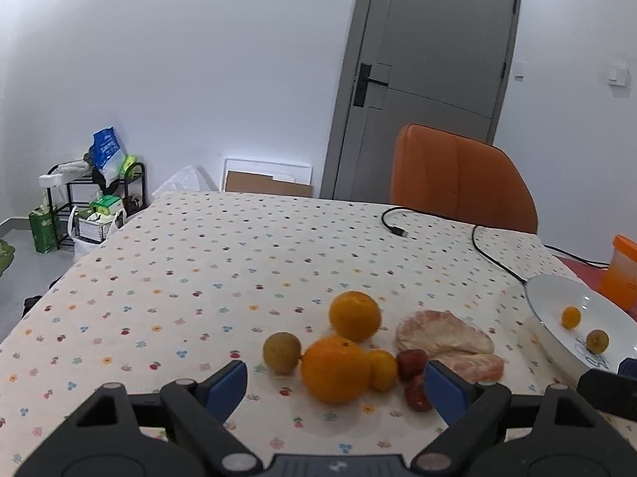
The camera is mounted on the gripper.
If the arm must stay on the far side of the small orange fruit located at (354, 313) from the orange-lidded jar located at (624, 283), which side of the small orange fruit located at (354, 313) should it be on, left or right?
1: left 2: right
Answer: 1
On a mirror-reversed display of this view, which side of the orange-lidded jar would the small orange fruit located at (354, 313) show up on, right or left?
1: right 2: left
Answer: 1
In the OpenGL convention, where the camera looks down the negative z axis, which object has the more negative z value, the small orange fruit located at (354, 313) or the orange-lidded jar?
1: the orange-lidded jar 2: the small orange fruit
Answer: 1
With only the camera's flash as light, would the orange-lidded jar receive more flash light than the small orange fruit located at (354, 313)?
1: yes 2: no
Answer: 2
